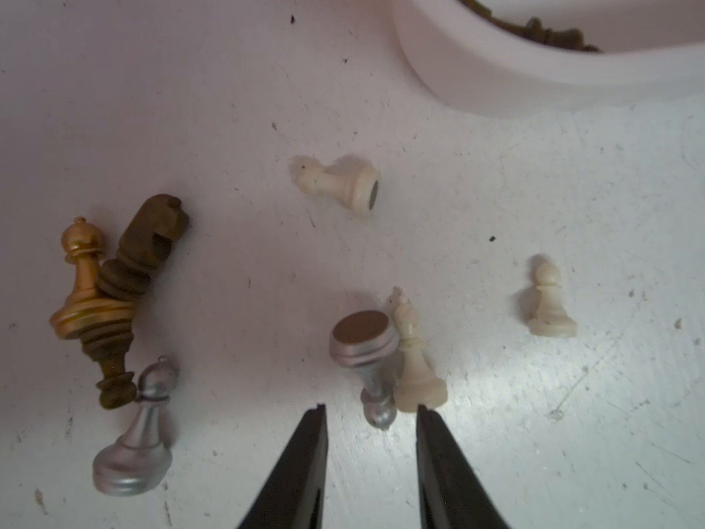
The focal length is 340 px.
- In a sideways sweep starting at the far right edge of the camera view, does the gripper line up with the gold bishop seen at (79, 275) after or before its current spot?
- after
- If the dark brown knight were slid straight up to the top edge of the photo, would it still be in the right half?
- no
- To crop this photo so the dark brown knight stays in but the upright cream pawn seen at (549, 301) is cut off, which side should I trim from, left or right?
- right
- Does nudging the silver pawn seen at (134, 444) toward the left edge of the picture mean closing in on the upright cream pawn seen at (549, 301) sideways?
- no
- When a scanner sweeps this picture from top to bottom, does it reach the gold bishop seen at (79, 275) earlier than the cream bishop seen at (414, 359)?
- yes
- Which direction, right or left, would a camera pan that heads away from the gold bishop seen at (79, 275)?
- right
